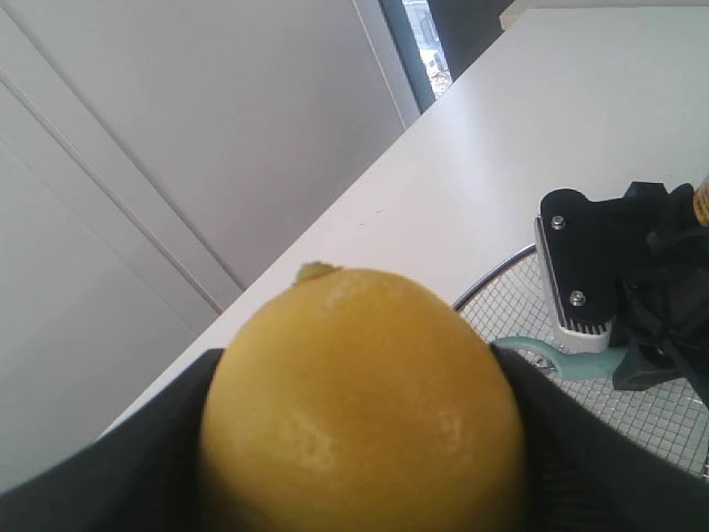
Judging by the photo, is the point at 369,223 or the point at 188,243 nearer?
the point at 369,223

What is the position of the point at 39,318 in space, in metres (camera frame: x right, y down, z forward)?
(-0.495, 0.122, 0.871)

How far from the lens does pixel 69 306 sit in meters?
0.897

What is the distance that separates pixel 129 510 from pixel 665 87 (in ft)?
2.079

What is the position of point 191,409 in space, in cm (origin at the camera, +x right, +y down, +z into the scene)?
(-2.7, 2.8, 9.0)

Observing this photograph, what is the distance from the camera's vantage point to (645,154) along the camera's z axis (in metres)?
0.504

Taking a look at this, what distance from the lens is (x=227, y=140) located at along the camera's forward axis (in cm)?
100.3

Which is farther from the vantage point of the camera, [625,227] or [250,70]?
[250,70]

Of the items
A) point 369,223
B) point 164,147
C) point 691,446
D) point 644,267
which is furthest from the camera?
point 164,147

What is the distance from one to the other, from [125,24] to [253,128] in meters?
0.275

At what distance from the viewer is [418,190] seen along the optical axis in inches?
24.14

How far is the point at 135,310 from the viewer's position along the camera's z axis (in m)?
0.977

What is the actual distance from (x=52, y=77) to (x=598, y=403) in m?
0.807

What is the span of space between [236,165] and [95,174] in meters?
0.250

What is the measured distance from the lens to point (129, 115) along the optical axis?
0.877m

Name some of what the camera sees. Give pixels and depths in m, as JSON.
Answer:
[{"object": "lemon", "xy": [361, 410], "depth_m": 0.079}]

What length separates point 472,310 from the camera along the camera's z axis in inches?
16.14

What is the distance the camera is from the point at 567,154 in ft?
1.804
